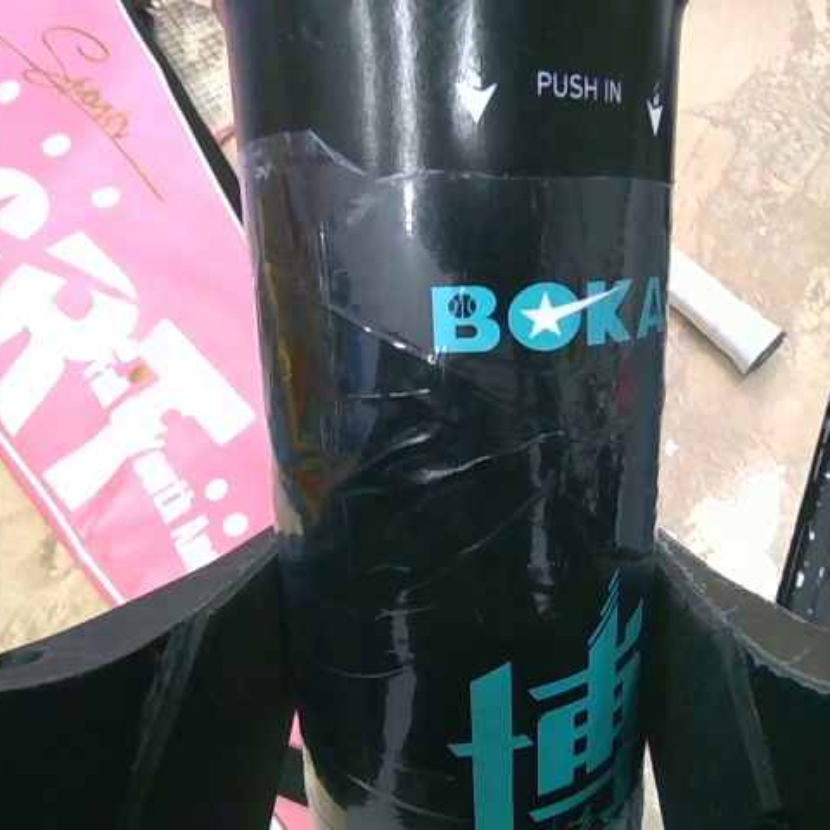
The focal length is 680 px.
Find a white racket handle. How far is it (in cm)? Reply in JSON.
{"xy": [744, 336], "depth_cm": 35.9}
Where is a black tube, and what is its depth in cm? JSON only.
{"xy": [459, 159], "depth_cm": 7.4}
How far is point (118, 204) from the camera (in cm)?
40.9
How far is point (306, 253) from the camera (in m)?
0.080
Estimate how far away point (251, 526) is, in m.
0.323
